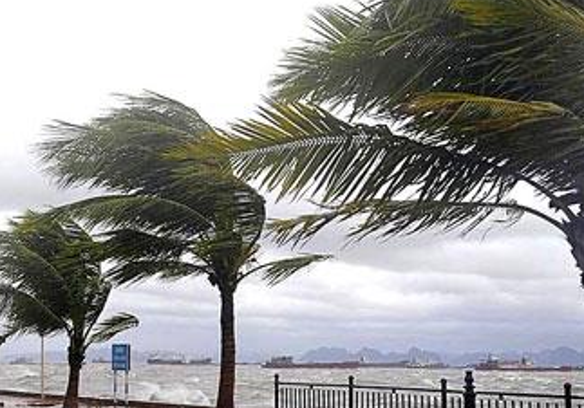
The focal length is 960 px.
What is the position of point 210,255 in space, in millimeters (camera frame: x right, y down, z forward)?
(-1429, 905, 16762)

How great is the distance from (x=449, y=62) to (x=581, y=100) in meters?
1.28

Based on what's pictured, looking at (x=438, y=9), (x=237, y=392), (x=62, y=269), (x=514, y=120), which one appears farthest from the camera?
(x=237, y=392)

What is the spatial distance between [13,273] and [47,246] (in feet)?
3.81

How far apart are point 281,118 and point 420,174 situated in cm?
127

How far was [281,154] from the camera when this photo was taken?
7972 mm

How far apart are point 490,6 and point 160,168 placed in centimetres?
1054

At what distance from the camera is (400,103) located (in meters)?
8.20

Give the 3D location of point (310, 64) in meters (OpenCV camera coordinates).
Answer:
(0.16, -1.30, 8.96)

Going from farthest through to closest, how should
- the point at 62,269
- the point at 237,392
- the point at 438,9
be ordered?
1. the point at 237,392
2. the point at 62,269
3. the point at 438,9

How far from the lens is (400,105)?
7.80 metres

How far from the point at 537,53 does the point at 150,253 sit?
10.9 metres

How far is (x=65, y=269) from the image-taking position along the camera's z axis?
78.9 ft

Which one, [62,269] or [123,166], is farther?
[62,269]

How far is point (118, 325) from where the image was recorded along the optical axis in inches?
893

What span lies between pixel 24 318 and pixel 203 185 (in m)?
13.2

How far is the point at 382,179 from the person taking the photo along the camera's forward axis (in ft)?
26.5

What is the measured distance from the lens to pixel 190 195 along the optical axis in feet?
53.4

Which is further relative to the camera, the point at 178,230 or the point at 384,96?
the point at 178,230

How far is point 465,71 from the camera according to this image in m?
8.31

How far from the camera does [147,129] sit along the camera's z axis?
16620 mm

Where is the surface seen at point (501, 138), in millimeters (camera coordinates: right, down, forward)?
(1594, -501, 7404)

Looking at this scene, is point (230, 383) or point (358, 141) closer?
point (358, 141)
